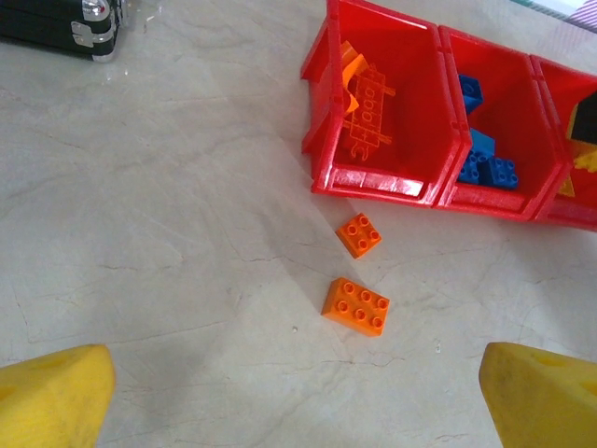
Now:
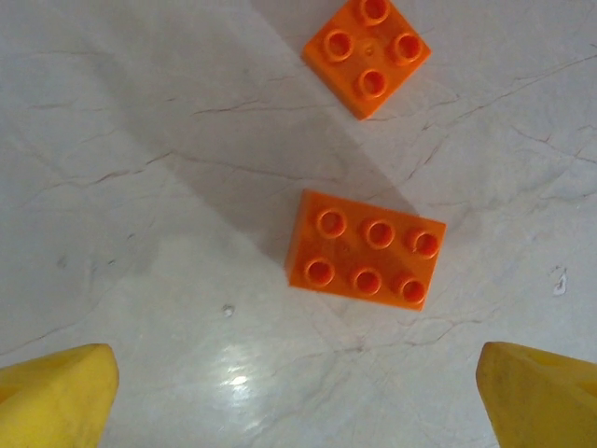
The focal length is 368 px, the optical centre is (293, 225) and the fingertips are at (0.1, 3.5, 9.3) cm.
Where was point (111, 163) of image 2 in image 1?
[258, 254]
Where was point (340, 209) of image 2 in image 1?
[352, 284]
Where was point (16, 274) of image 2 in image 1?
[207, 292]
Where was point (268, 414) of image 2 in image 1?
[305, 391]
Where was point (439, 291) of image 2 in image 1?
[386, 339]
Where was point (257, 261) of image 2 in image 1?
[309, 308]
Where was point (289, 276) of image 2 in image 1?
[326, 312]
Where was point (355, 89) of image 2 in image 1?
[356, 245]
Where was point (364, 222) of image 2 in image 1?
[360, 291]
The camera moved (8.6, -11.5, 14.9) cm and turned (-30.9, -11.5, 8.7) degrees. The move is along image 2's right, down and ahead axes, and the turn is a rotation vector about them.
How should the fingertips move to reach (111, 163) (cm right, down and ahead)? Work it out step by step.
Same point in image 1: (258, 254)
Lens distortion: small
Without the rotation = (258, 254) rotated by (30.9, 11.5, -8.7) degrees = (323, 42)
Shift in x = 323 - 111 = 212 px
Pixels from centre = 323 - 293 = 30 px
Depth = (focal length × move right - pixels from centre × move ahead) / shift = (368 × 8.6 - 30 × 14.9) / 212 = (3164.8 - 447) / 212 = 2717.8 / 212 = 12.8 cm
Right of the camera = (x - centre x) × depth / focal length = (111 - 293) × 12.8 / 368 = -6.3 cm
Down from the camera = (y - centre y) × depth / focal length = (163 - 225) × 12.8 / 368 = -2.2 cm
From the fingertips = (right, down, depth) - fingertips = (-6.3, -2.2, 12.8) - (0.1, 3.5, 9.3) = (-6.4, -5.7, 3.5) cm
Between the fingers? no
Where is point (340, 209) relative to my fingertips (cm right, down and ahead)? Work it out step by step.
Same point in image 1: (352, 284)
Lens distortion: small
Without the rotation = (352, 284) rotated by (30.9, 11.5, -8.7) degrees = (433, 57)
Shift in y = 57 - 209 = -152 px
Pixels from centre = 57 - 225 = -168 px
Depth = (focal length × move down - pixels from centre × move ahead) / shift = (368 × (-11.5) - (-168) × 14.9) / (-152) = (-4232 - (-2503.2)) / (-152) = -1728.8 / (-152) = 11.4 cm
Right of the camera = (x - centre x) × depth / focal length = (340 - 293) × 11.4 / 368 = 1.5 cm
Down from the camera = (y - centre y) × depth / focal length = (209 - 225) × 11.4 / 368 = -0.5 cm
From the fingertips = (right, down, depth) - fingertips = (1.5, -0.5, 11.4) - (0.1, 3.5, 9.3) = (1.4, -4.0, 2.1) cm
Between the fingers? no
